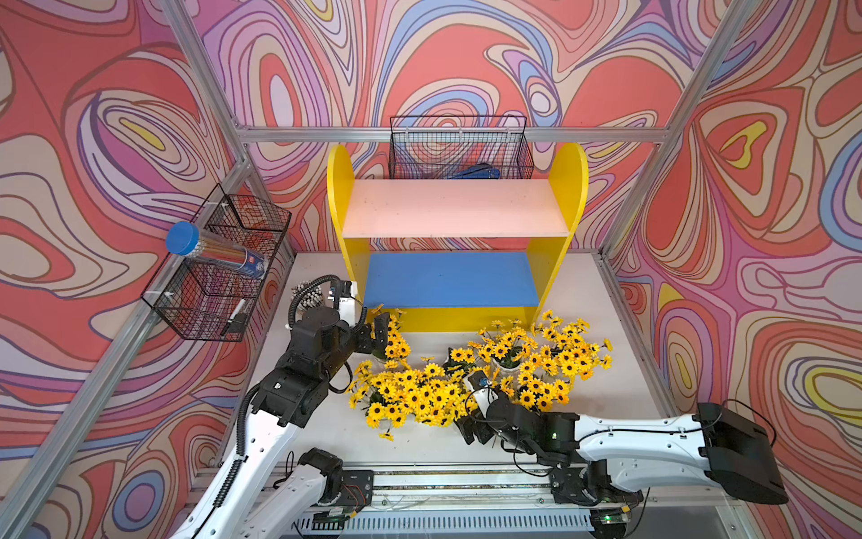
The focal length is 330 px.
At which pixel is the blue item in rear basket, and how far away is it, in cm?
(485, 170), 87.8 cm
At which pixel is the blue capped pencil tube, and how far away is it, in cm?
(183, 238), 64.0 cm
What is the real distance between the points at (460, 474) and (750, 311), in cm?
72.3
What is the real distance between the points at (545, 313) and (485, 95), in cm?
60.2
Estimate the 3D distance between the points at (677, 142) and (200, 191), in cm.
123.9
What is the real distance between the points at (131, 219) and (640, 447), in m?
0.95
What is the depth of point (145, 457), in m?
0.63
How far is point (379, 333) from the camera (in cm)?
62.3
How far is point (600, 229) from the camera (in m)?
1.20
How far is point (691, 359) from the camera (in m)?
0.85
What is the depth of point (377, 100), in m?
0.87
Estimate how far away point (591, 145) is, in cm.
95.7
